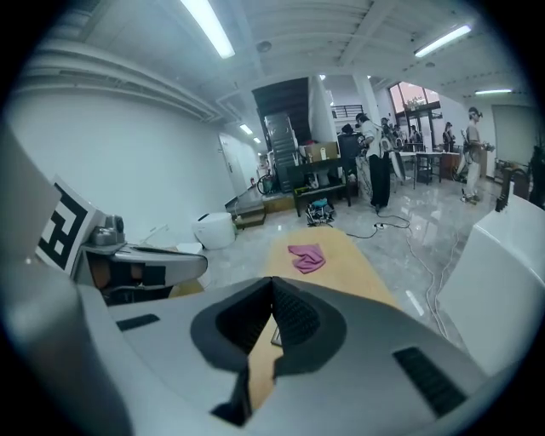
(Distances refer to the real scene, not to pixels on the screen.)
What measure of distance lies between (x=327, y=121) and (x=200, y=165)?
2.71m

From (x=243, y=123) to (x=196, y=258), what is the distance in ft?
14.91

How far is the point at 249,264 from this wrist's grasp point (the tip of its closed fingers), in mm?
1393

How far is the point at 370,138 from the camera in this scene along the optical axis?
1369 millimetres

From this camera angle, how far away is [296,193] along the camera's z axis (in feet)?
7.23

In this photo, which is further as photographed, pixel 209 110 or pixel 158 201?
pixel 209 110

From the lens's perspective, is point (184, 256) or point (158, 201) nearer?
point (184, 256)

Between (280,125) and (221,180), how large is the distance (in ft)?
6.12

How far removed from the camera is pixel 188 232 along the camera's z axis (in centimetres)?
176.6

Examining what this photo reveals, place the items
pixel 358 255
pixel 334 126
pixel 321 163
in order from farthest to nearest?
pixel 334 126, pixel 321 163, pixel 358 255

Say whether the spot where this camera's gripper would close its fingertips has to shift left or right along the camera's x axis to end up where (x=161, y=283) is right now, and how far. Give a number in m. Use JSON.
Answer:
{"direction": "left", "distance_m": 0.098}

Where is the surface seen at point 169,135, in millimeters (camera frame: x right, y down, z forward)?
(-1634, -1282, 1521)

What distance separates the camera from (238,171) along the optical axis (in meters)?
4.20

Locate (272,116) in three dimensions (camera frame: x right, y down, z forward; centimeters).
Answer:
(1.0, -200.4, 219.5)

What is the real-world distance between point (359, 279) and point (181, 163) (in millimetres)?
2570

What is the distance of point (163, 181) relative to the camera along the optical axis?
4.735ft

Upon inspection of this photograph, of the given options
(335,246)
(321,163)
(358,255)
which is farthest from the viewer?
(321,163)

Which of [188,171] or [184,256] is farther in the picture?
[188,171]

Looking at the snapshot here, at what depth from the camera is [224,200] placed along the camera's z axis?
3005 millimetres

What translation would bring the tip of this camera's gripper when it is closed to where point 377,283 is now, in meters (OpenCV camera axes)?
(0.408, 0.201, 0.265)

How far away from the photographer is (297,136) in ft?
11.73

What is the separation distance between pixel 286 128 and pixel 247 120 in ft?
6.78

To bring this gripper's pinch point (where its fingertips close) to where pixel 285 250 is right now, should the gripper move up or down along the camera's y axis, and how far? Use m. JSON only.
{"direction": "down", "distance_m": 0.148}

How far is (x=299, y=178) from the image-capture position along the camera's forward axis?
103.18 inches

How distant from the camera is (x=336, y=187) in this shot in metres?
2.01

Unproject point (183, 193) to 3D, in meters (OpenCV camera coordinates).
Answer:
(-1.390, -0.354, 1.784)

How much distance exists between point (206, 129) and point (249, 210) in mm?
2280
